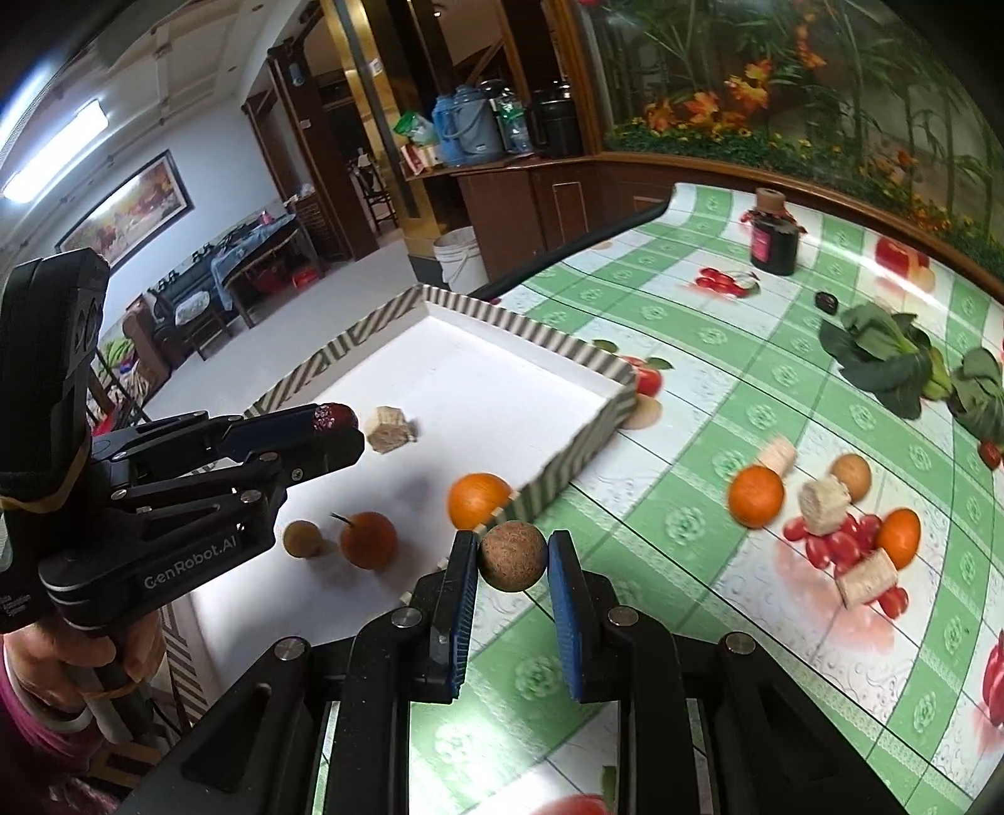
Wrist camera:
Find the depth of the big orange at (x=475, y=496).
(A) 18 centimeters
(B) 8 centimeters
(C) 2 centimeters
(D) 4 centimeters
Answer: A
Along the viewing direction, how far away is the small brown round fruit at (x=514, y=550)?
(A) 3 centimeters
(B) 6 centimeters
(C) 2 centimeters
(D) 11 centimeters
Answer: D
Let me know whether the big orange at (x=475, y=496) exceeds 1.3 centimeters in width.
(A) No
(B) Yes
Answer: B
